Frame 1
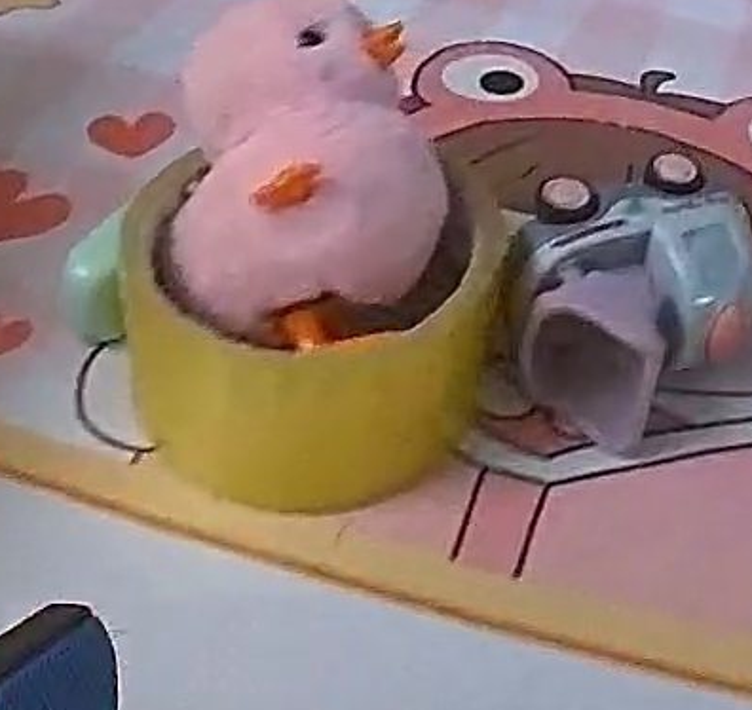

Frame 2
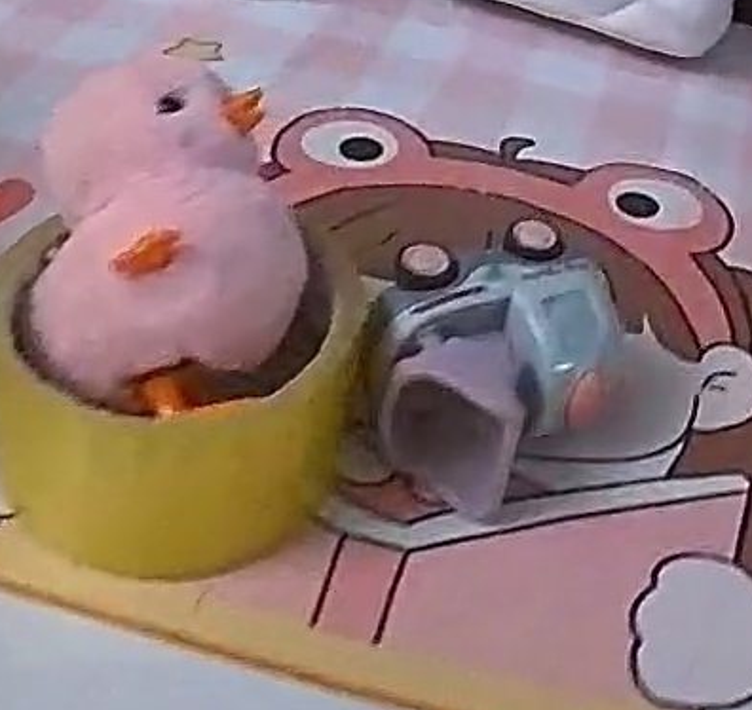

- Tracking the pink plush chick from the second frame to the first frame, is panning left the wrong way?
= yes
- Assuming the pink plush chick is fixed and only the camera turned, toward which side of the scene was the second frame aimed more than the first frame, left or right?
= right
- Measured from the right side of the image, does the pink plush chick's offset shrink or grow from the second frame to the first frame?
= shrink
